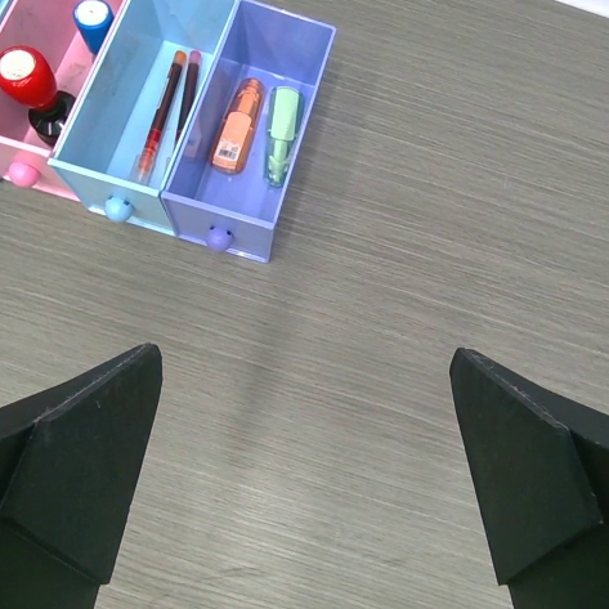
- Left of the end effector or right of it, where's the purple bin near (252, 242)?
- left
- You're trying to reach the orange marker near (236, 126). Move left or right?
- left
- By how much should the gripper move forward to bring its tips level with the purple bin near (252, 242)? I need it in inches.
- about 7.1 in
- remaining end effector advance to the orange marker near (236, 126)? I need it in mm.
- about 276 mm
